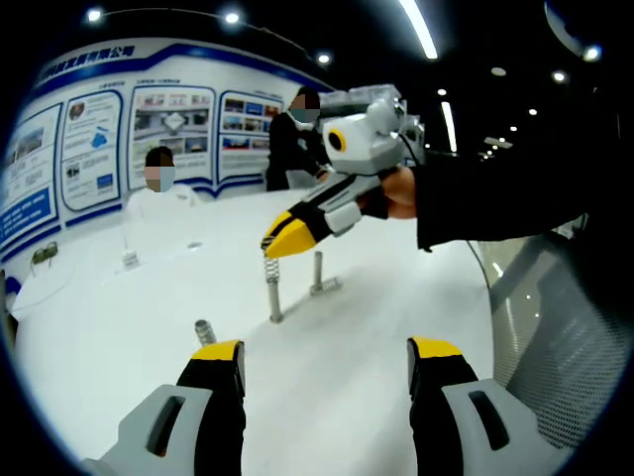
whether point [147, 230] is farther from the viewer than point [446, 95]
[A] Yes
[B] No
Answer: [B] No
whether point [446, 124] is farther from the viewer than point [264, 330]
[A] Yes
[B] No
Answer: [A] Yes
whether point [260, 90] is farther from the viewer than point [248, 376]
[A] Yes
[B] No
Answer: [A] Yes
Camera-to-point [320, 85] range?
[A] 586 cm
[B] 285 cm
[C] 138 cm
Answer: [B] 285 cm
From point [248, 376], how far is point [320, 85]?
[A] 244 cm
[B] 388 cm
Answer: [B] 388 cm
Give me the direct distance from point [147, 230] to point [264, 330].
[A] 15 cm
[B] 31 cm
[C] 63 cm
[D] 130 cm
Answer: [C] 63 cm
